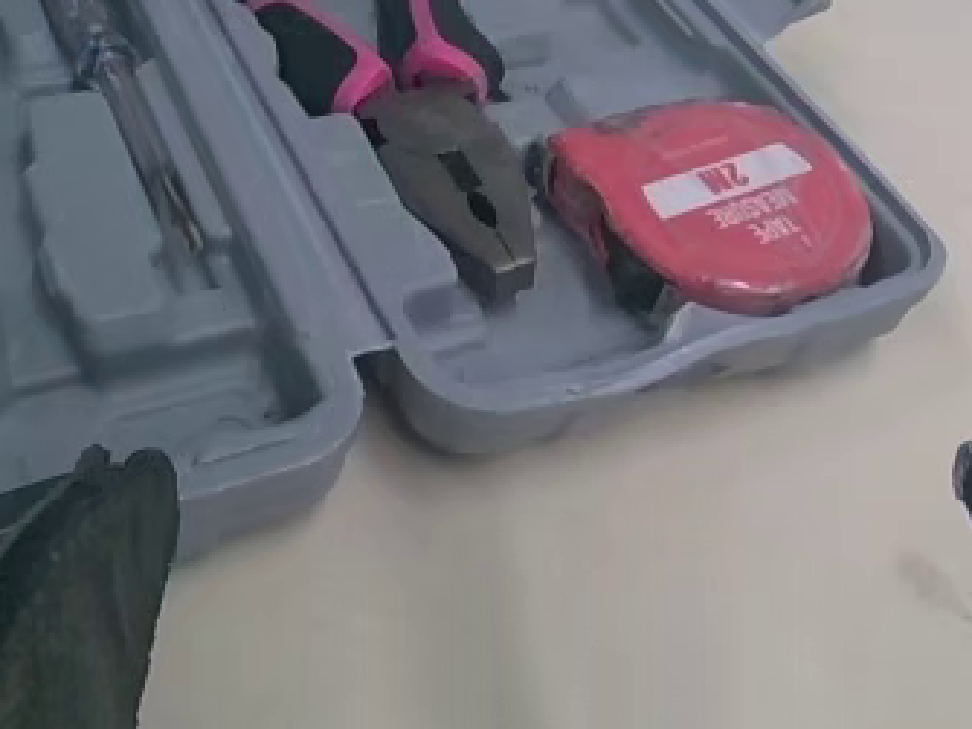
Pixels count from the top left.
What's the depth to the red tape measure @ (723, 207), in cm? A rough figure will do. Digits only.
24
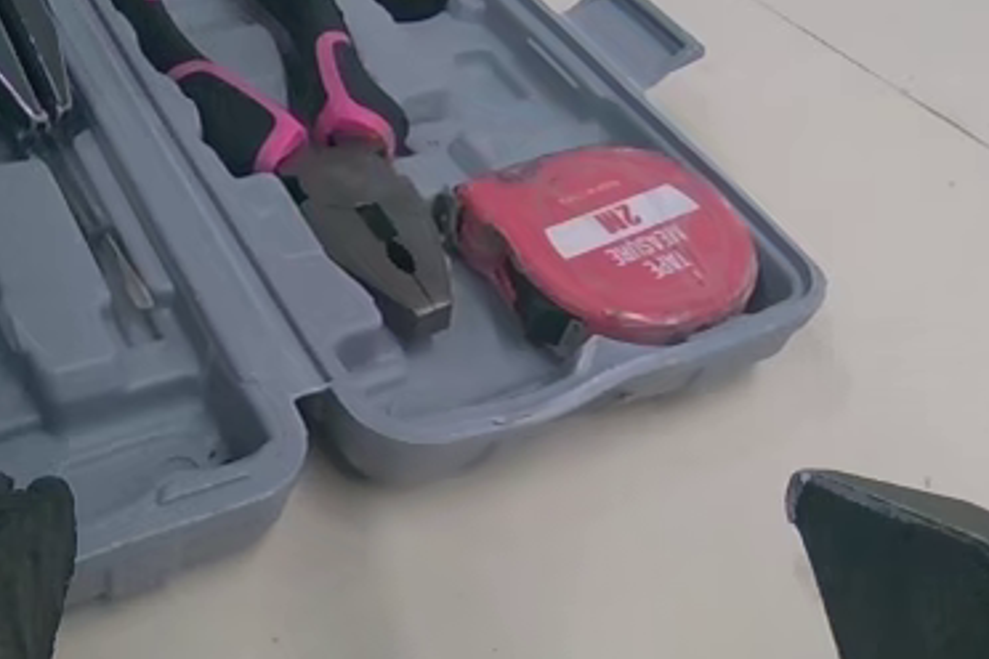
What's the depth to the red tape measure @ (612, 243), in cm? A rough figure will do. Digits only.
23
